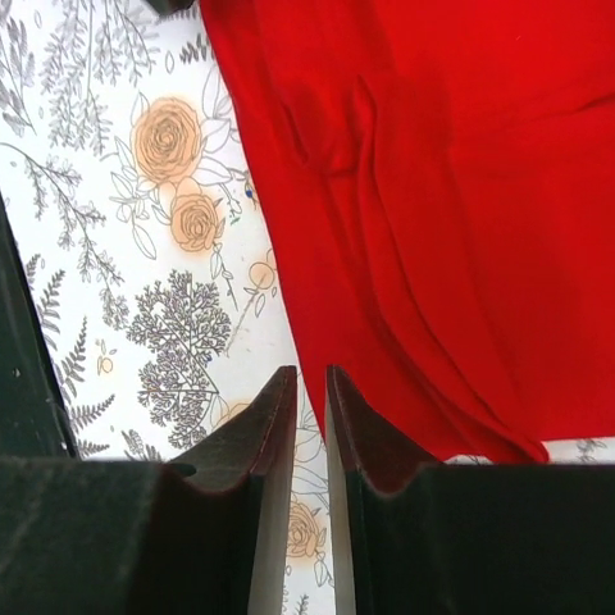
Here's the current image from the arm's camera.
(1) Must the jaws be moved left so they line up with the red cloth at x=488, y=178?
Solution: no
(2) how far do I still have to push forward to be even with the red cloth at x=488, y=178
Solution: 6.9 centimetres
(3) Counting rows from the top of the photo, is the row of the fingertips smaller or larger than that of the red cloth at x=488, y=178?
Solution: larger
